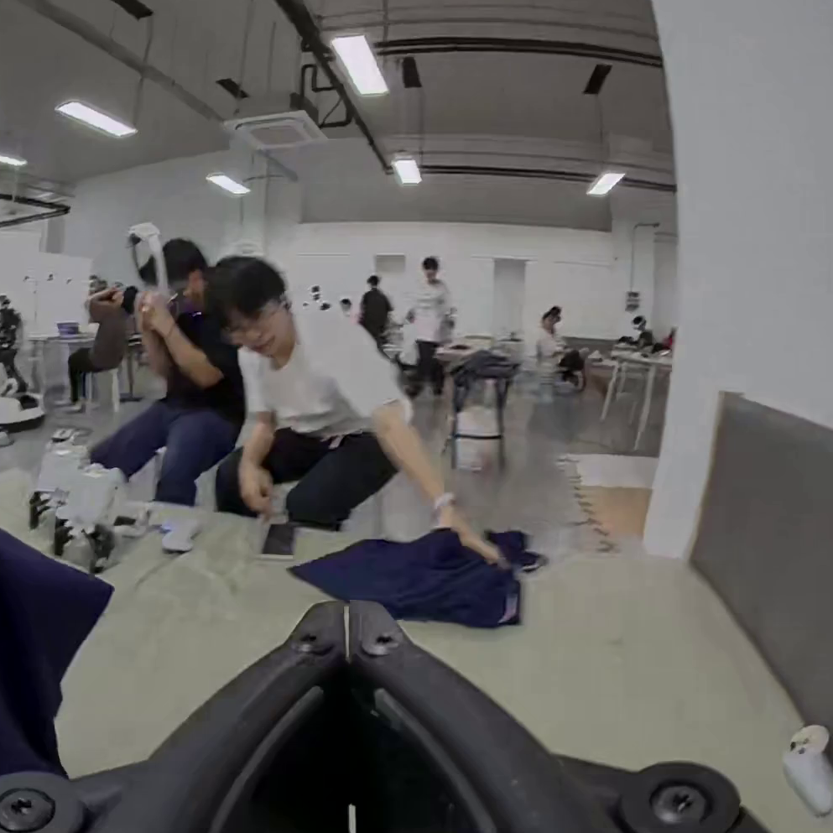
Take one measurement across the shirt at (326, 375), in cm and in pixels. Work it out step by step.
Physical span ≈ 34.8 cm
Endpoints: (271, 413), (374, 343)
Span in the image = √((374 - 271)² + (413 - 343)²) = 125 px
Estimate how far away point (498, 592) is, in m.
0.76
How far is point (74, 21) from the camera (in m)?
3.44
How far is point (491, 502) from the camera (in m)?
2.58
